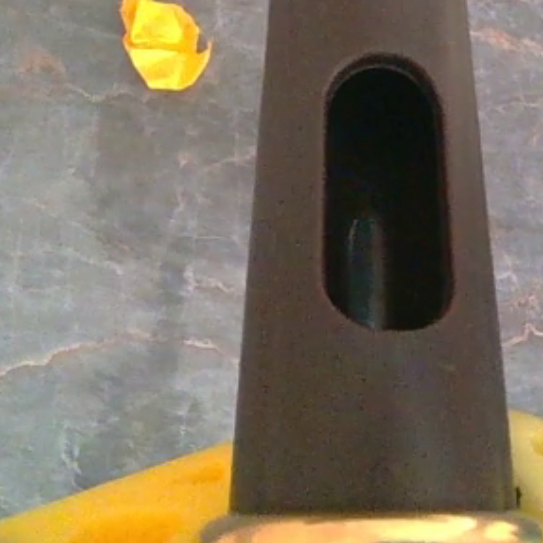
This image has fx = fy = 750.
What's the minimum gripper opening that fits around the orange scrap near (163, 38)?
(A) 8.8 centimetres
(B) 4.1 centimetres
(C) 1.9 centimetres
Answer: B
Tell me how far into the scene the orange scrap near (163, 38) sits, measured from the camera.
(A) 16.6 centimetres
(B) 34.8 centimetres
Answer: B
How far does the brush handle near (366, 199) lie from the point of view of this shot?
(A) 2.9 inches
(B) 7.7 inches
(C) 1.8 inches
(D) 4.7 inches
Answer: A
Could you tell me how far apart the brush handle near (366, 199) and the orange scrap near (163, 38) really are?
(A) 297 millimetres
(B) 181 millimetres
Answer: A
